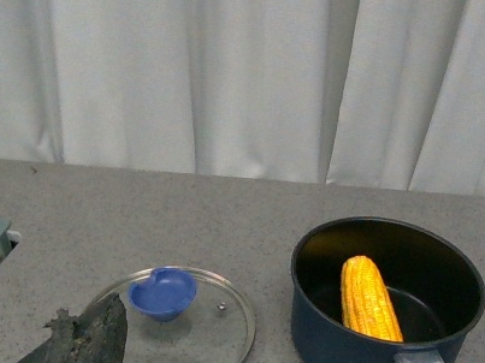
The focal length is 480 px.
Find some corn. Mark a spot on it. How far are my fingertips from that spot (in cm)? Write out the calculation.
Where the fingertips would meet: pixel (320, 325), depth: about 10.2 cm
Corn: pixel (368, 311), depth: about 40.4 cm
Ahead = object depth - fingertip depth = 40.4 - 10.2 = 30.2 cm
Right of the fingertips: about 6.7 cm
Down from the fingertips: about 5.3 cm
Distance = sqrt(ahead^2 + right^2 + down^2) = sqrt(30.2^2 + 6.7^2 + 5.3^2) = 31.4 cm
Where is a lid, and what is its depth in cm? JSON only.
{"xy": [181, 357], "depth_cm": 43.7}
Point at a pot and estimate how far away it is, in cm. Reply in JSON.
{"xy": [436, 287], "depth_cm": 48.2}
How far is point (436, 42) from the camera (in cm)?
61.3
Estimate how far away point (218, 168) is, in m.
0.735
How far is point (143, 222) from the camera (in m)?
0.614
